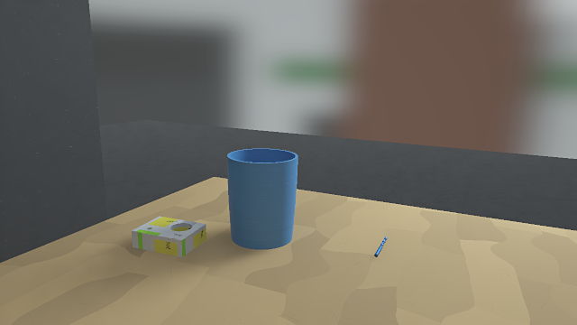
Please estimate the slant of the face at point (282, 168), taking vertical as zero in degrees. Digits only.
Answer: 0
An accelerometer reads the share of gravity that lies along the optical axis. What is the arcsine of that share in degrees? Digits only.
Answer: 13
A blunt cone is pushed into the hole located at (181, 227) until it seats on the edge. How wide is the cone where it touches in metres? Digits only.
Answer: 0.025
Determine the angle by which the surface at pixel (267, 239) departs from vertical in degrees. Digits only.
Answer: 4
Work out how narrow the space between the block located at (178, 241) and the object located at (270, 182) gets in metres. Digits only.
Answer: 0.028
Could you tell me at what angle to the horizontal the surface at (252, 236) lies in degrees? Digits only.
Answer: 86
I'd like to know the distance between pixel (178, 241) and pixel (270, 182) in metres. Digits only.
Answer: 0.117
